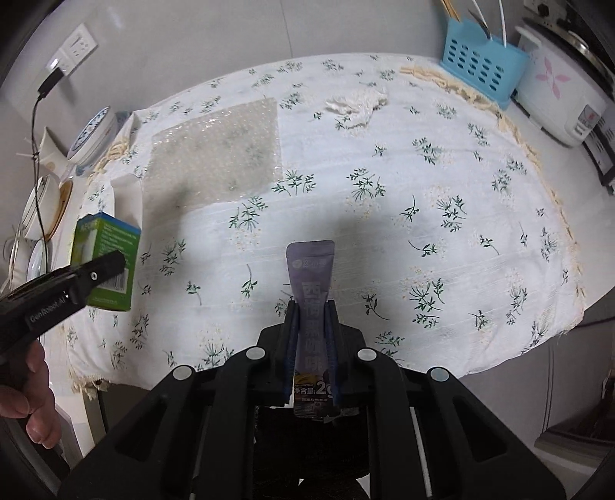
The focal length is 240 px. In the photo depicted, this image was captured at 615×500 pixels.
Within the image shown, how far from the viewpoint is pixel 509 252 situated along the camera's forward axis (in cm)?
19.7

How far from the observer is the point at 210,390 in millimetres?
61

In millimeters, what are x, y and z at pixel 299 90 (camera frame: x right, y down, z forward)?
(-23, -256, 317)

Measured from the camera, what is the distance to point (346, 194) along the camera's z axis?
24.1 cm

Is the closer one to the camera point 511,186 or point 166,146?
point 511,186

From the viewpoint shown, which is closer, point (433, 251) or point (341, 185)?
point (433, 251)

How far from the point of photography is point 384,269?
0.211 m

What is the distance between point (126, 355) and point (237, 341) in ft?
0.562

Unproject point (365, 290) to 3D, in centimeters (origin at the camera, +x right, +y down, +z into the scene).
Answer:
(4.6, 3.6, 20.7)

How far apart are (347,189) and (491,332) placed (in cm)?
21.2

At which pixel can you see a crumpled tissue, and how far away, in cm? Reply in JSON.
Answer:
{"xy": [356, 103], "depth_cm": 26.9}

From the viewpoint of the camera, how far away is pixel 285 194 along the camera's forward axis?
249 millimetres

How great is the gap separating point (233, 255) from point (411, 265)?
176mm

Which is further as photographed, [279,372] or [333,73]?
[333,73]

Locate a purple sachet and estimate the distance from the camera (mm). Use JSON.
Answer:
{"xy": [311, 292], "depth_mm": 125}

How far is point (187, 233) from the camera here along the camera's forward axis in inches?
9.83

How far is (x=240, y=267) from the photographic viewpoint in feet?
0.744

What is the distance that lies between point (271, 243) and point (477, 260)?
0.213 m

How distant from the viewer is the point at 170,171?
0.951 ft
